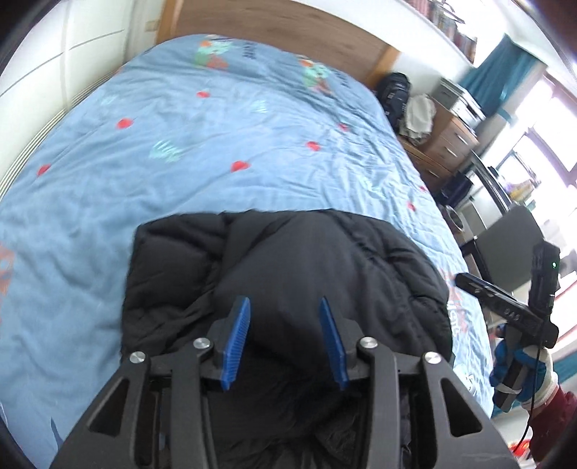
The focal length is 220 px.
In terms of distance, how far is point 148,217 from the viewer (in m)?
0.307

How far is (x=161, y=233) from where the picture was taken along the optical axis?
256mm

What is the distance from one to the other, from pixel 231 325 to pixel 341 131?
83.1 cm

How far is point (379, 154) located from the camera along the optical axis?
0.731 meters

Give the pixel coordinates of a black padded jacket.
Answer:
(288,267)

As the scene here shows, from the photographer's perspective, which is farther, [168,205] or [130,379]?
[168,205]

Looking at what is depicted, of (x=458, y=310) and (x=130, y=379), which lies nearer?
(x=130, y=379)

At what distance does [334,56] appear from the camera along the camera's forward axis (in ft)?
3.305

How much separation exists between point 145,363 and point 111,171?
44.0 centimetres

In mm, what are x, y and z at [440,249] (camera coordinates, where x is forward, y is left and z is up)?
(572, -482, -15)

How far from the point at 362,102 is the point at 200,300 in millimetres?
1215

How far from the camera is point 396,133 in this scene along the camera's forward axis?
4.297 feet

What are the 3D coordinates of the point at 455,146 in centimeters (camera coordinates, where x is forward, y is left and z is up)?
(123.6, -133.0, 76.9)

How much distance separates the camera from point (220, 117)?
1.728 feet

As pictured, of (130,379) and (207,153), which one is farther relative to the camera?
(207,153)

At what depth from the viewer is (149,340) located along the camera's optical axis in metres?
0.185

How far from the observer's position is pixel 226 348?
0.073 meters

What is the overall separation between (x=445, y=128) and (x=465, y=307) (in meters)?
1.346
